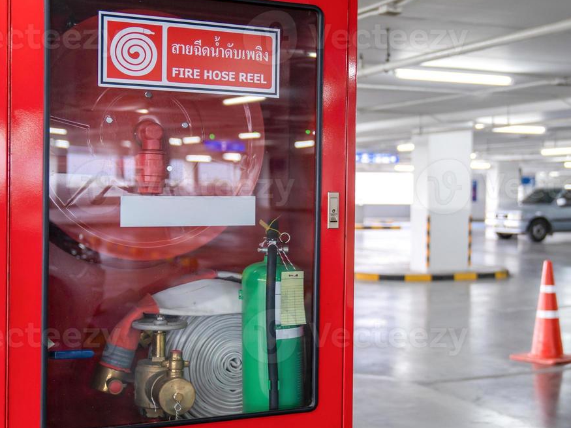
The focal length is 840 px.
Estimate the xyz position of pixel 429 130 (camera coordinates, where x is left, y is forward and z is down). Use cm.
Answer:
(-259, 1509, -150)

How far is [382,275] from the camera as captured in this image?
1376 centimetres

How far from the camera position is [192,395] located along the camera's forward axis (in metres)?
2.40

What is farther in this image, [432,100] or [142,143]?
[432,100]

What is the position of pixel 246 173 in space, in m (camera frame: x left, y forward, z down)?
(0.11, 2.48, -0.12)

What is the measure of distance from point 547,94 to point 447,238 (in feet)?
9.94

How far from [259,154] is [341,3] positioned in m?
0.50

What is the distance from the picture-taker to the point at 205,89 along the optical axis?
7.58 feet

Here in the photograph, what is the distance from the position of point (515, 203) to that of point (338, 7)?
78.8ft

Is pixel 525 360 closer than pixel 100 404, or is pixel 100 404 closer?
pixel 100 404

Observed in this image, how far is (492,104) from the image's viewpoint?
1428 centimetres

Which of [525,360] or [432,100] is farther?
[432,100]

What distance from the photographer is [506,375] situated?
21.3 feet

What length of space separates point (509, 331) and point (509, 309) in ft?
5.52

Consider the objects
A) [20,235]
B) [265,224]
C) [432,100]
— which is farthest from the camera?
[432,100]

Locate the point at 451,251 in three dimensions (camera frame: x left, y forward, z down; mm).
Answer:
(-2929, 14723, 660)

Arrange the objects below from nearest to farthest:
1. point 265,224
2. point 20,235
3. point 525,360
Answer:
point 20,235, point 265,224, point 525,360

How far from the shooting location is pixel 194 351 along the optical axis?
250 cm

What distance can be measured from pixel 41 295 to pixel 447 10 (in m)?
6.14

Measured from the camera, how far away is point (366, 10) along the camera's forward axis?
7212 millimetres

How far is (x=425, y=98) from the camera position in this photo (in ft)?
43.5

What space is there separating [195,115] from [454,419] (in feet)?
11.4

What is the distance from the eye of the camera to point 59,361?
2.32 meters
